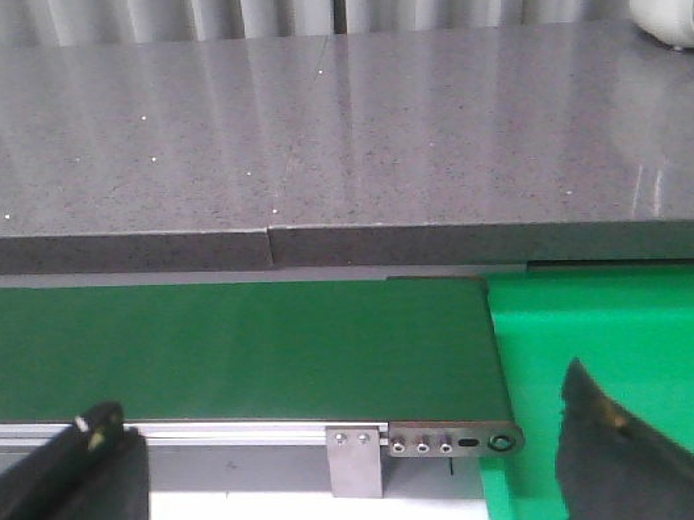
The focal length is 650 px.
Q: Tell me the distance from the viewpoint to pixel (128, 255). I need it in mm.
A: 574mm
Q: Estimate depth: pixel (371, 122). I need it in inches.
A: 29.4in
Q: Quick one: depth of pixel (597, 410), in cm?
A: 10.2cm
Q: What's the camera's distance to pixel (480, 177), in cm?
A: 61.1cm
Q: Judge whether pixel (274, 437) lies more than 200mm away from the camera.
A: yes
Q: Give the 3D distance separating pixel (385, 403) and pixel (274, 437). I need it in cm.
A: 7.4cm
